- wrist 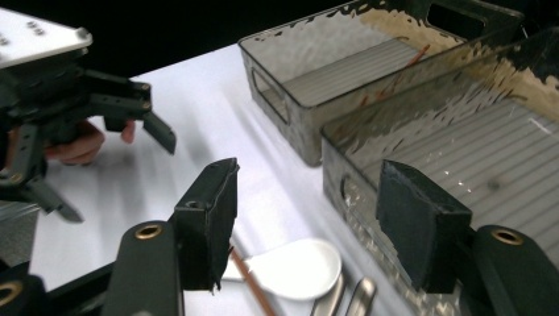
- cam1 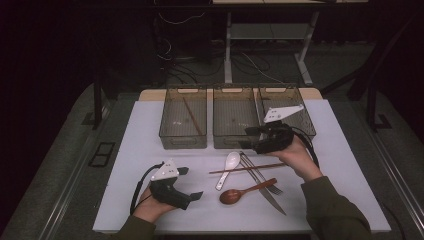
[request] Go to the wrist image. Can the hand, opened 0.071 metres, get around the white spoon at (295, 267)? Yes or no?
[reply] yes
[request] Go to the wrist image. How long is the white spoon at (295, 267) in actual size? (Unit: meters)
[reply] 0.060
